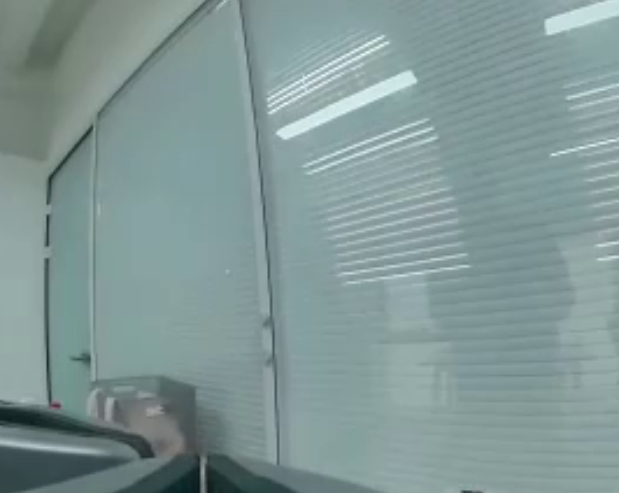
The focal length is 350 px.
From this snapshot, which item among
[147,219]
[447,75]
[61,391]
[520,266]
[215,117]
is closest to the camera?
[520,266]

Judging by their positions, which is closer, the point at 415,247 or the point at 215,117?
the point at 415,247

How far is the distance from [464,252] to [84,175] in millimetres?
1757

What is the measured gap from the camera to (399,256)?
2.357 feet

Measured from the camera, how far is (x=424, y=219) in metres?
0.702

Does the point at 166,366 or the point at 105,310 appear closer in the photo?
the point at 166,366

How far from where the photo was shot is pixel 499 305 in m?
0.617

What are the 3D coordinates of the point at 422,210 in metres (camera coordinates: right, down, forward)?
(0.220, -0.070, 0.706)

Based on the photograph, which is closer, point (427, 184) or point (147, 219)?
point (427, 184)

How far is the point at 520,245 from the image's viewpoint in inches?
24.06

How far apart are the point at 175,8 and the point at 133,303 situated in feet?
3.961

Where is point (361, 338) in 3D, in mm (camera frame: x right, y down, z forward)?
(113, 188, 737)

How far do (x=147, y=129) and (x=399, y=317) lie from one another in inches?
44.53

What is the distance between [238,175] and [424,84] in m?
0.507

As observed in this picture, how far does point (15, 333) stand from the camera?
65.01 inches

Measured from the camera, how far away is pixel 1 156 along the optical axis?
5.772 ft

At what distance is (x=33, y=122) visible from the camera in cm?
199.0

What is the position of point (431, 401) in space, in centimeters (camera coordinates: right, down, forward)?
(24.3, 28.5, 65.0)

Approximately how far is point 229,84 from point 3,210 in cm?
188.4

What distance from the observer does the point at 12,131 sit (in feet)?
6.071

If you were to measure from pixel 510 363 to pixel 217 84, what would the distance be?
3.419 ft

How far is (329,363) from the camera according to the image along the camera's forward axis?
76.5 cm

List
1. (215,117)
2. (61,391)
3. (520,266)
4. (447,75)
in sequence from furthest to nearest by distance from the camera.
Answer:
1. (61,391)
2. (215,117)
3. (447,75)
4. (520,266)
